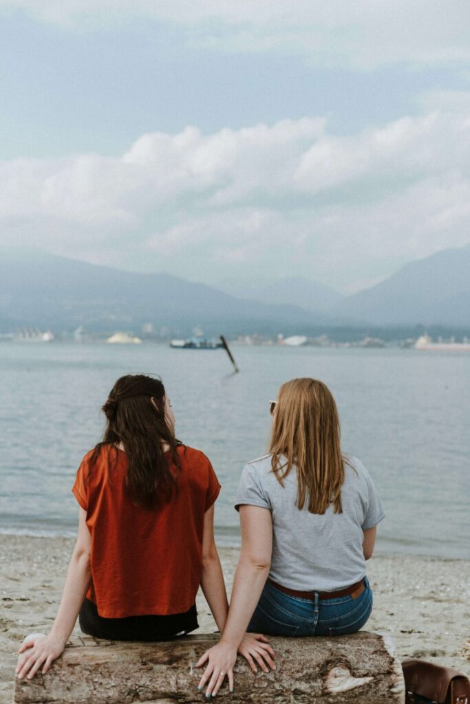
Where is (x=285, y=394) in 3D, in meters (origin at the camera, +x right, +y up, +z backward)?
(0.21, -0.18, -3.05)

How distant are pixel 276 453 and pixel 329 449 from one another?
22 centimetres

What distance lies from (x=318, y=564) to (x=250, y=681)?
528 millimetres

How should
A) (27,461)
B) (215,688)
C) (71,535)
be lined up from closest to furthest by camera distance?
(215,688), (71,535), (27,461)

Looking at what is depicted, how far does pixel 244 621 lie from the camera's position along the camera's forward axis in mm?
2912

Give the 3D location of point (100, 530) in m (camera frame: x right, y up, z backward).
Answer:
(-0.52, -0.70, -2.90)

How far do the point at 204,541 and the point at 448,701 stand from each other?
4.27ft

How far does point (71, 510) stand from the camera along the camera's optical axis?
14047 millimetres

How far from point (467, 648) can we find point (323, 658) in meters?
2.56

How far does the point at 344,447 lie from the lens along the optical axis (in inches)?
1171

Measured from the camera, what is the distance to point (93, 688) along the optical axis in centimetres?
283

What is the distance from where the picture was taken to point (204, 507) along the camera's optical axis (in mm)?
3035

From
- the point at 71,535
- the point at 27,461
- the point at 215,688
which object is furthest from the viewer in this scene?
the point at 27,461

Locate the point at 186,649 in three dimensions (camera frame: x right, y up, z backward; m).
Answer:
(-0.20, -1.19, -2.98)

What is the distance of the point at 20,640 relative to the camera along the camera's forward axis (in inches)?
197

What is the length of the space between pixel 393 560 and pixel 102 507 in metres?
8.19

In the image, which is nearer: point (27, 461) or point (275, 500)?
point (275, 500)

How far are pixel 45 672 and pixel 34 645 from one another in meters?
0.10

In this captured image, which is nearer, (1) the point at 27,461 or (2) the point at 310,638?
(2) the point at 310,638

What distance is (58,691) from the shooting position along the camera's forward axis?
9.21ft

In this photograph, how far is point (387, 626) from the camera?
6086 millimetres

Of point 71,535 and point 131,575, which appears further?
point 71,535

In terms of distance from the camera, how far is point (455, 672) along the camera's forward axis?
3.23 metres
